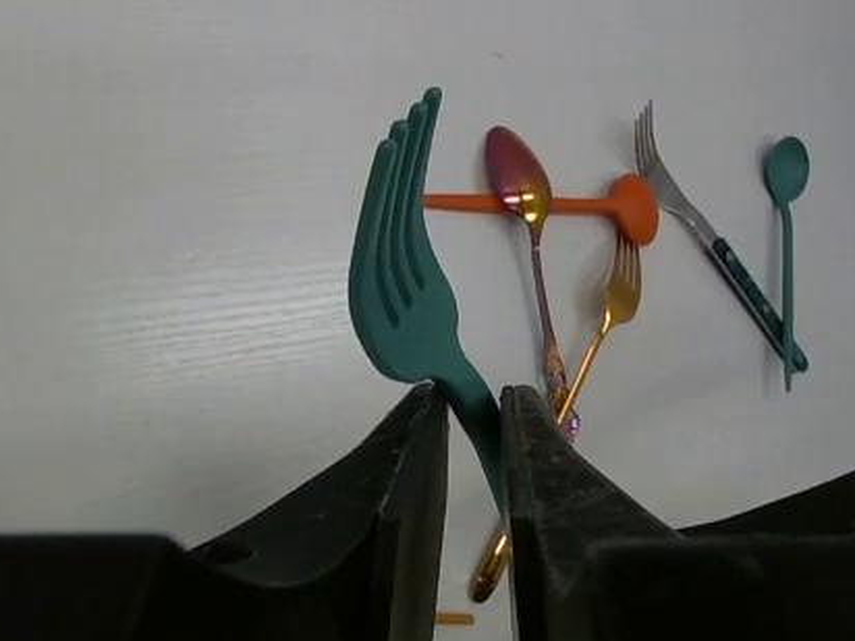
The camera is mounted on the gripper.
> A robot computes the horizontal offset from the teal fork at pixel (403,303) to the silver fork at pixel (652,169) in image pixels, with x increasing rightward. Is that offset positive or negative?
positive
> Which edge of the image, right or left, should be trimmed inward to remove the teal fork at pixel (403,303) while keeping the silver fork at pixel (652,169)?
left
